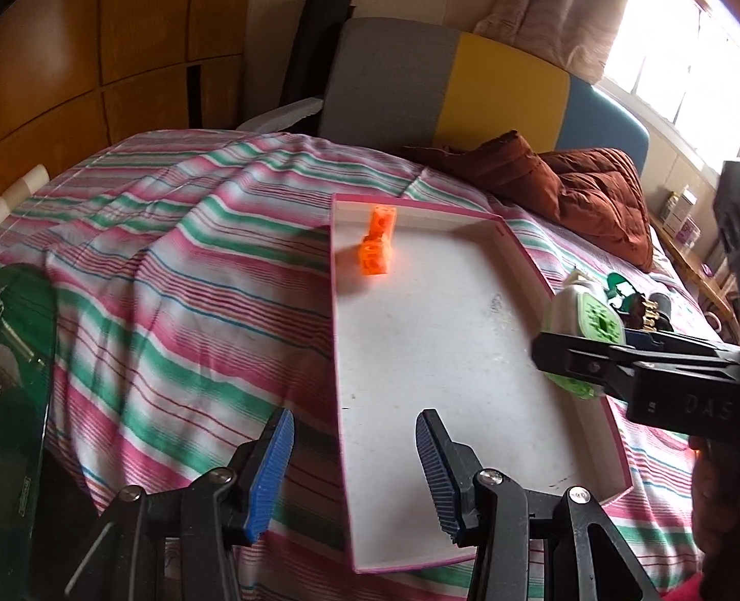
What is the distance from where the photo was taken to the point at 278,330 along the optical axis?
0.210 m

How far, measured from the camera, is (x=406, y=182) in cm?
41.5

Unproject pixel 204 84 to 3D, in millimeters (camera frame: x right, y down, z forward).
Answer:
(-591, -834, 852)

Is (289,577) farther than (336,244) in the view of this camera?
No

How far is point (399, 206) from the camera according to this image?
310mm

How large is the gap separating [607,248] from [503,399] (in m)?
0.452

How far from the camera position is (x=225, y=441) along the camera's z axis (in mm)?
146

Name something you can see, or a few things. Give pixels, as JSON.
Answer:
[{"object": "glass side table", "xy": [3, 364]}]

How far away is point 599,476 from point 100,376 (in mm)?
357

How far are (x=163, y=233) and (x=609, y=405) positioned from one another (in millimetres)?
420

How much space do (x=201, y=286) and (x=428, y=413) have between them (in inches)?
8.09

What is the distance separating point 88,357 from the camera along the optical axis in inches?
6.01

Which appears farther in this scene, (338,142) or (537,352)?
(338,142)

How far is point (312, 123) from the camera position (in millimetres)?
943

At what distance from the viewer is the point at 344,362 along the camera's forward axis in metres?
0.196

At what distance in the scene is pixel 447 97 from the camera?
0.810 meters

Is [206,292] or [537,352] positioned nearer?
[537,352]

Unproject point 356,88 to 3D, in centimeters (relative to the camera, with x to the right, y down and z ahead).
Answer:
(-3.1, -69.2, 85.4)
